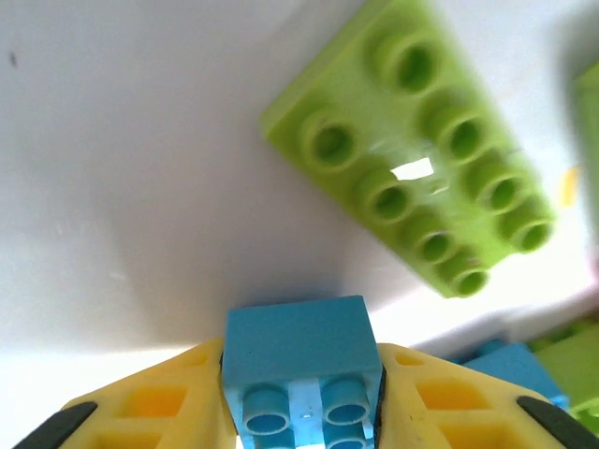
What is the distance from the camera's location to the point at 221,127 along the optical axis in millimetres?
66

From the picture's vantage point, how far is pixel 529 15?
6.5cm

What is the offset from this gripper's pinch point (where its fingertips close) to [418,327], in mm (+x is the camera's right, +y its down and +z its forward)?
(34, -4, 16)

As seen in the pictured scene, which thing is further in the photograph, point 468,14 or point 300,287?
point 300,287

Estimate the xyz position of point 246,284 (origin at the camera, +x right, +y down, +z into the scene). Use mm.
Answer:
(-13, 14, 87)

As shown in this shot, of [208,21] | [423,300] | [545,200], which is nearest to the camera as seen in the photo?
[208,21]

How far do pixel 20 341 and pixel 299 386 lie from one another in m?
0.066

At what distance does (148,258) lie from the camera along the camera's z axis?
0.078 metres

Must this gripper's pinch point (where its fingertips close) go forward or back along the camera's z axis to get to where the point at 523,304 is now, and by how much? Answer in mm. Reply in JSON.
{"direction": "forward", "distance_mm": 20}

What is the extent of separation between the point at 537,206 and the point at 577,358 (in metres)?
0.070

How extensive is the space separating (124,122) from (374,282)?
67mm

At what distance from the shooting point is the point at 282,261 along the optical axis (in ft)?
0.280

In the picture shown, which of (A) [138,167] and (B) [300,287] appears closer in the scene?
(A) [138,167]

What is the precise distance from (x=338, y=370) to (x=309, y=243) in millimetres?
28

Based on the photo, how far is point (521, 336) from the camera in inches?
4.84

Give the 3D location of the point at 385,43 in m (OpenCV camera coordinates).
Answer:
(0.013, -0.027, 0.054)

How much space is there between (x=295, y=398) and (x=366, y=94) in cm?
6.0

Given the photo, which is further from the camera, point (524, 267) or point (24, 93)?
point (524, 267)

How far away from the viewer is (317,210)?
0.079 meters

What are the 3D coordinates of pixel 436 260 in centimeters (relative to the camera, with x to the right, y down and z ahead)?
(2.8, 0.8, 7.6)

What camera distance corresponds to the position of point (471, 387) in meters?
0.068

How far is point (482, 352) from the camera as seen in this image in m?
0.120

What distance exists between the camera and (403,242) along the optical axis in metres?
0.075

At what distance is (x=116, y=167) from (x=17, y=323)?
0.046 m

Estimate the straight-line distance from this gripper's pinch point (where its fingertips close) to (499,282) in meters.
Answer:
0.060

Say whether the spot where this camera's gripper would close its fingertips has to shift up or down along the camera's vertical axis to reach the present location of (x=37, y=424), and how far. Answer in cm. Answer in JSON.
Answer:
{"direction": "down", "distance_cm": 2.1}

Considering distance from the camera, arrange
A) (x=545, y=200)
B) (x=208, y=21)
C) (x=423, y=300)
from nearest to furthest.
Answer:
(x=208, y=21) → (x=545, y=200) → (x=423, y=300)
